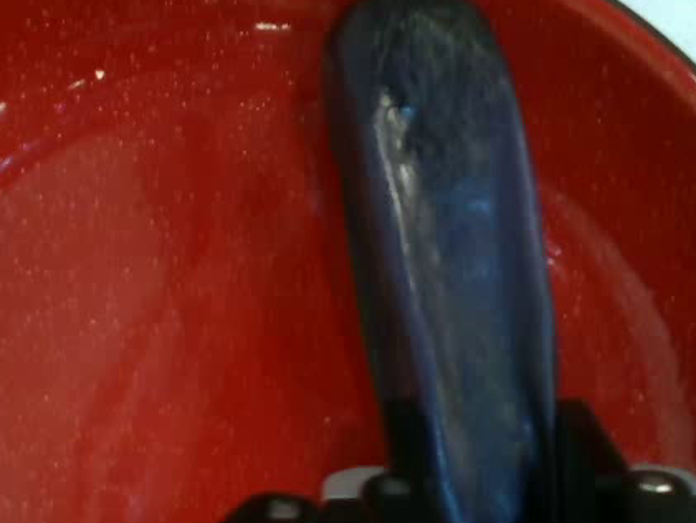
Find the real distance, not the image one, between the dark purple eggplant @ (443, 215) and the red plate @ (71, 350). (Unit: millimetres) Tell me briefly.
approx 94 millimeters

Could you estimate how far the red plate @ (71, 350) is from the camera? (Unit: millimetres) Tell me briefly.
About 229 millimeters.

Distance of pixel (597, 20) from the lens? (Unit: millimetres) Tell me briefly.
Looks like 226 millimeters.

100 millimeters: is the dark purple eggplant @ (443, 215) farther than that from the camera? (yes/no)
yes

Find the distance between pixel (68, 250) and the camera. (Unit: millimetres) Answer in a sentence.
I'd estimate 237 millimeters.

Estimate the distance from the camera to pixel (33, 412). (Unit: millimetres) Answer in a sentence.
Pixel (33, 412) sits about 223 millimeters away.

